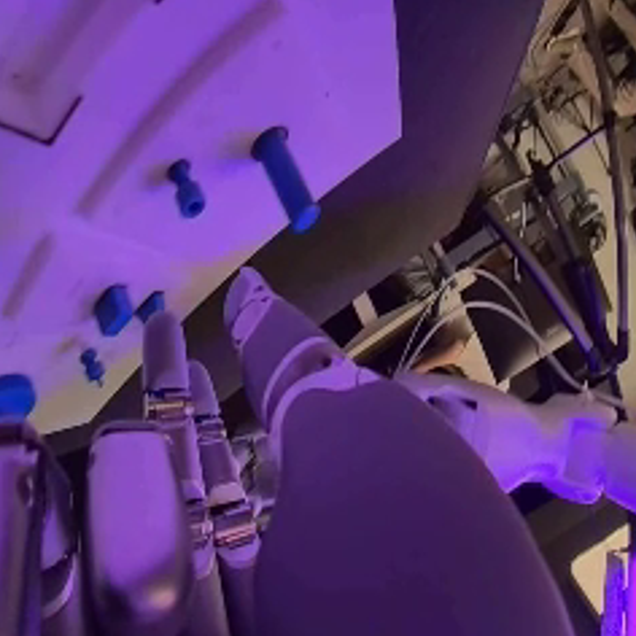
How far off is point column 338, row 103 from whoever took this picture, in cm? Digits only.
20.8
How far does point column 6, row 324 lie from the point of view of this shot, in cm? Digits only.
15.9
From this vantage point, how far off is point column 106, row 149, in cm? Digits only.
13.6
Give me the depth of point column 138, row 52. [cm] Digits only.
11.3
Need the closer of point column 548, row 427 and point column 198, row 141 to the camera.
point column 198, row 141
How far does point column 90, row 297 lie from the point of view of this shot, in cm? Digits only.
19.5
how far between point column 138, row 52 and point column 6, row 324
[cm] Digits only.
14.0
